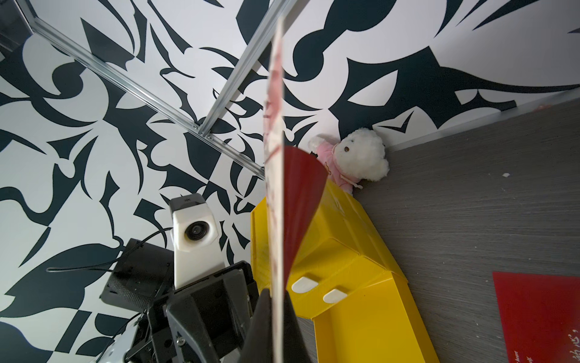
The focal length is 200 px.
Operator: Estimate the camera's range to point (507, 20).
A. 0.853 meters
B. 0.293 meters
C. 0.500 meters
Robot: B. 0.293 meters
Operator: Give the depth of point (74, 338) relative to the camera.
A. 3.046 meters
B. 1.731 meters
C. 0.984 meters
D. 0.559 meters
Robot: D. 0.559 meters
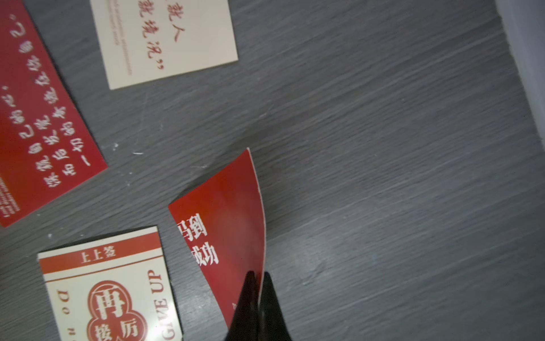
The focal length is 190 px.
Operator: Estimate the camera's range to point (421, 283).
A. 0.100 meters
B. 0.072 meters
C. 0.141 meters
Robot: C. 0.141 meters
Operator: Give the depth of point (412, 276) relative to the camera.
A. 0.141 meters
B. 0.093 meters
C. 0.215 meters
D. 0.061 meters
Robot: A. 0.141 meters
